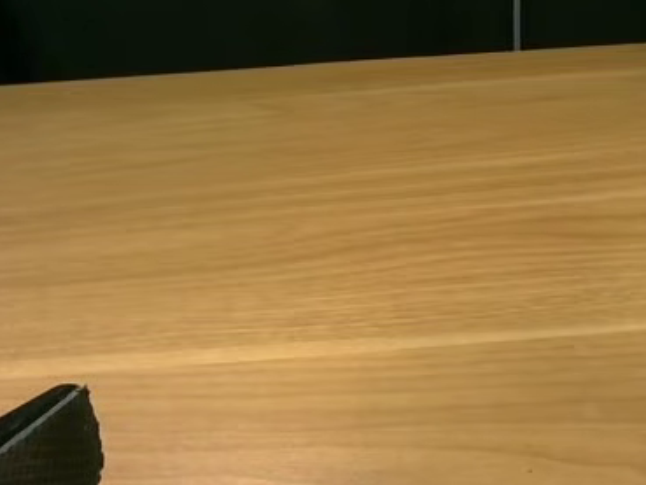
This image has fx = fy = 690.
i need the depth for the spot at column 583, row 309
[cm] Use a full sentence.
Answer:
The range from the camera to the spot at column 583, row 309 is 31.4 cm.
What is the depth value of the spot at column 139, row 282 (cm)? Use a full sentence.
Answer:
The estimated depth of the spot at column 139, row 282 from the camera is 37.6 cm.
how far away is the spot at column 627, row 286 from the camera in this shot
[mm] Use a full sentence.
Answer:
The spot at column 627, row 286 lies at roughly 322 mm from the camera.
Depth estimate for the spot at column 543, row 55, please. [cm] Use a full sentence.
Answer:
Along the camera's viewing axis, the spot at column 543, row 55 is 56.4 cm out.
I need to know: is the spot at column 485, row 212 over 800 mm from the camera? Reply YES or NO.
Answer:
NO
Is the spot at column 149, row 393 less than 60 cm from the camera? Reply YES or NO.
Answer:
YES
